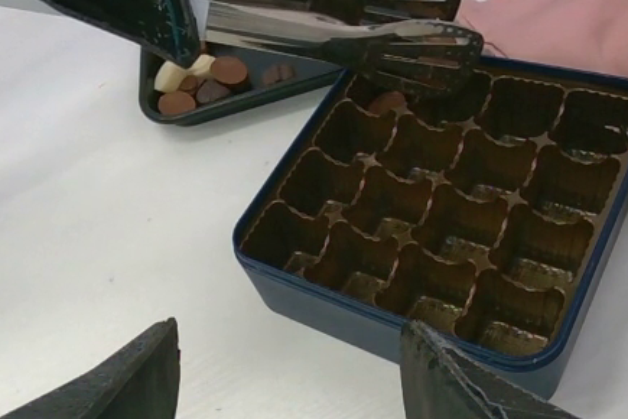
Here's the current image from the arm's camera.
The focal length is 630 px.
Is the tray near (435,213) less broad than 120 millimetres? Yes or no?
no
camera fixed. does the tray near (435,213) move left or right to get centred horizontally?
left
